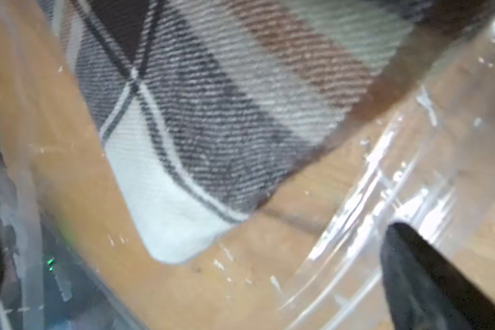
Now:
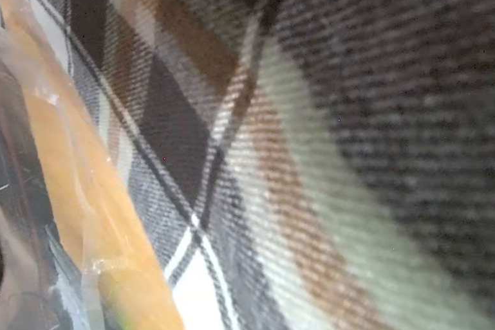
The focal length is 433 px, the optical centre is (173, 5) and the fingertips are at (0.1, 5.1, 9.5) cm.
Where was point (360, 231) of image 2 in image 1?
out of view
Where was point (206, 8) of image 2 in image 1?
out of view
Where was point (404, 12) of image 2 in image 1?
out of view
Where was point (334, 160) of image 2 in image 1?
out of view
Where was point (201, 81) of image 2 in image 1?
out of view
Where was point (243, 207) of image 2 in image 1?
[189, 25]
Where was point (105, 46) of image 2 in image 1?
out of view
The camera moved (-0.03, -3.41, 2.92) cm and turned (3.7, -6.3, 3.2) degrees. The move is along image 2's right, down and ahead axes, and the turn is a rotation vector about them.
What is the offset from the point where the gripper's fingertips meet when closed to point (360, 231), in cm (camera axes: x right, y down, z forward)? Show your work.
Match in image 1: out of view, so can't triangulate
Estimated depth ≈ 9.3 cm
Right of the camera ≈ 4.0 cm
Down from the camera ≈ 4.5 cm
From the fingertips = (right, down, depth) - fingertips = (4.0, 4.5, 9.3) - (0.1, 5.1, 9.5) = (3.9, -0.6, -0.2) cm
Would the fingertips close on that exact spot? maybe
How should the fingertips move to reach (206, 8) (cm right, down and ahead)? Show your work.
Match in image 1: out of view, so can't triangulate
Estimated depth ≈ 12.9 cm
Right of the camera = (x - centre x) × depth / focal length = (206 - 173) × 12.9 / 433 = 1.0 cm
Down from the camera = (y - centre y) × depth / focal length = (8 - 5) × 12.9 / 433 = 0.1 cm
From the fingertips = (right, down, depth) - fingertips = (1.0, 0.1, 12.9) - (0.1, 5.1, 9.5) = (0.9, -5.0, 3.4) cm
Would the fingertips close on that exact spot? no
